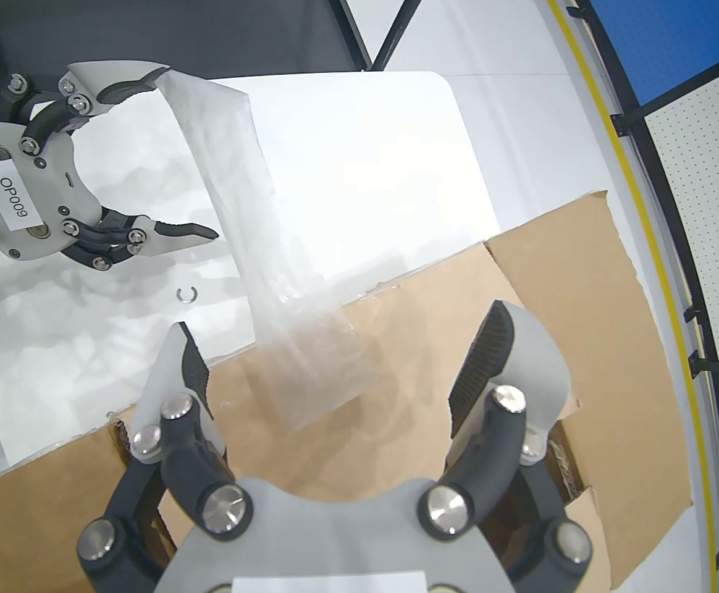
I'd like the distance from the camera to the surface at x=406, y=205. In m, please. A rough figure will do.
0.38 meters

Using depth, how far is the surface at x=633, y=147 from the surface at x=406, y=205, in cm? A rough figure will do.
219 centimeters

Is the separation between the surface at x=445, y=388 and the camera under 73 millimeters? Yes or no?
no

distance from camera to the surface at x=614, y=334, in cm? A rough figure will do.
23 centimeters

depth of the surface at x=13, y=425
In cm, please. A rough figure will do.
22 centimeters

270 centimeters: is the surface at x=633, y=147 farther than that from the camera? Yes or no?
no

